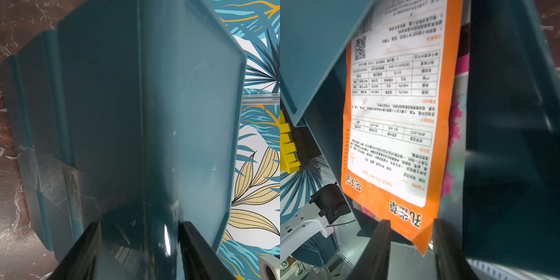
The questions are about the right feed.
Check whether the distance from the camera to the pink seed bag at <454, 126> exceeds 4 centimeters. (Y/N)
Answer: Y
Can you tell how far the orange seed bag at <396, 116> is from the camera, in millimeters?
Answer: Its depth is about 104 millimeters.
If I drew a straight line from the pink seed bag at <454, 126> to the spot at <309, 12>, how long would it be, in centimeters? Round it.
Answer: Roughly 11 centimeters.
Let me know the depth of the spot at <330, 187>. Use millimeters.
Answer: That's 420 millimeters.
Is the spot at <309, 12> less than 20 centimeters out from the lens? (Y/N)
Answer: Y
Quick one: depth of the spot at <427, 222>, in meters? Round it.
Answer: The depth is 0.10 meters.
